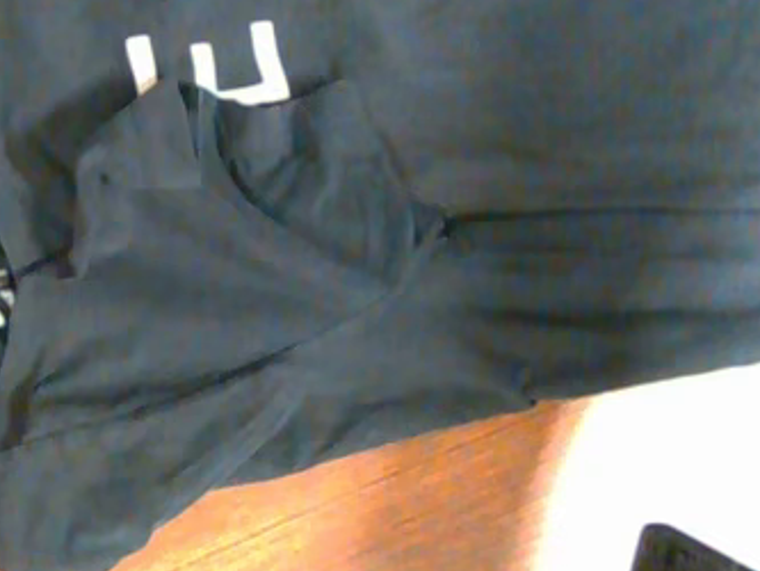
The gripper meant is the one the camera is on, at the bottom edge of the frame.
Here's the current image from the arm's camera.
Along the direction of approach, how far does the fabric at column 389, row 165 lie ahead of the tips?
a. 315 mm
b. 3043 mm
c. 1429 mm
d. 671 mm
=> a. 315 mm
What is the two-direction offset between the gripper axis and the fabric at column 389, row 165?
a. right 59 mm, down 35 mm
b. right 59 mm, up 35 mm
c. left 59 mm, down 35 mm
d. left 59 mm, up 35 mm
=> a. right 59 mm, down 35 mm
